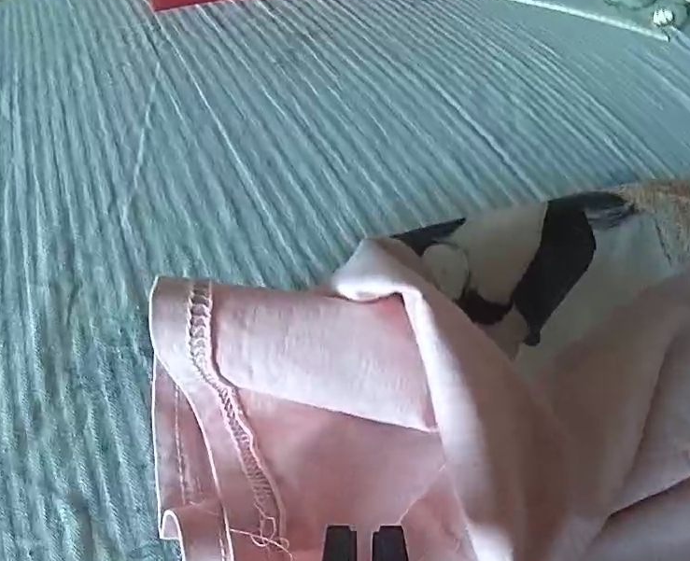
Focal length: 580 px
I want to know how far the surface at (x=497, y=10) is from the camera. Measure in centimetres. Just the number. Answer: 41.1
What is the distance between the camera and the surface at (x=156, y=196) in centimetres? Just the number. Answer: 24.6
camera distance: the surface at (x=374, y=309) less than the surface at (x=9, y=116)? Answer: Yes.
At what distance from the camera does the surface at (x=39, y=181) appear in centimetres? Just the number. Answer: 25.5
